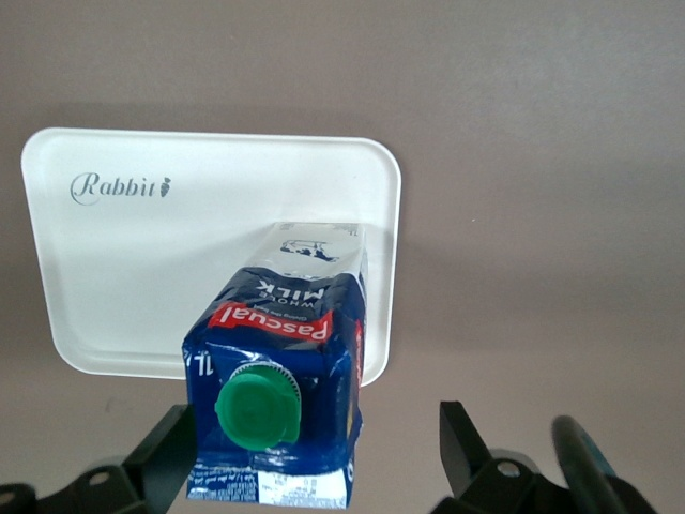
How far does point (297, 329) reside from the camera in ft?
0.57

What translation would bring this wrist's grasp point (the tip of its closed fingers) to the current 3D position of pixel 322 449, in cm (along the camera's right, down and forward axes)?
(0.2, 1.6, 0.0)

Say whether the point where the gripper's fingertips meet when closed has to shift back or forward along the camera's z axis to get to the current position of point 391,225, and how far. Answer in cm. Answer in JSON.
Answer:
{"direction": "forward", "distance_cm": 17.5}

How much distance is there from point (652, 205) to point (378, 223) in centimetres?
22.2

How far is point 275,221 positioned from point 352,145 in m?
0.09

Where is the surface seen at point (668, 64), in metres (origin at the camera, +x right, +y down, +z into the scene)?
(0.238, -0.143, 0.303)

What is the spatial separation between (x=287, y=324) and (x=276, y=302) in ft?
0.07

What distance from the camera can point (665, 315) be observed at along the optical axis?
0.36 meters

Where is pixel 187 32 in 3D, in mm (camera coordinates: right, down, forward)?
(-118, -170, 309)

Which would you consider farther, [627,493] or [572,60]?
[572,60]

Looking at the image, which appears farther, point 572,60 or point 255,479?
point 572,60

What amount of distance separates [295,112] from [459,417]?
26.1cm

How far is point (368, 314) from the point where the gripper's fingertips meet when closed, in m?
0.20

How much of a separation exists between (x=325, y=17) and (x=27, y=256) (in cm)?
32.5

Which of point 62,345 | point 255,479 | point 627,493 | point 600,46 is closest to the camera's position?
point 627,493

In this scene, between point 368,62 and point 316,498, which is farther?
point 368,62

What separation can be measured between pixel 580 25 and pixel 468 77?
86mm

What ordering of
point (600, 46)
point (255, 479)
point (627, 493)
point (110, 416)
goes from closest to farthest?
point (627, 493)
point (255, 479)
point (600, 46)
point (110, 416)

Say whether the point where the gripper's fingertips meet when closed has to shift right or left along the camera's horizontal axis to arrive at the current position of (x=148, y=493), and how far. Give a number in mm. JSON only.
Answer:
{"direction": "left", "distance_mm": 44}

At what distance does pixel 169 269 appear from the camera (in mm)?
360

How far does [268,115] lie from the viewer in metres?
0.32

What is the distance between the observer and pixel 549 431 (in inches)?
15.54

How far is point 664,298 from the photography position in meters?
0.35

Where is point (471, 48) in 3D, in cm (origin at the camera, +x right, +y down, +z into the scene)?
(9.4, -15.6, 30.5)

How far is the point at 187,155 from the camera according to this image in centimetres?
33.1

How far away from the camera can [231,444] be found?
16.5 centimetres

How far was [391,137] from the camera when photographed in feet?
1.06
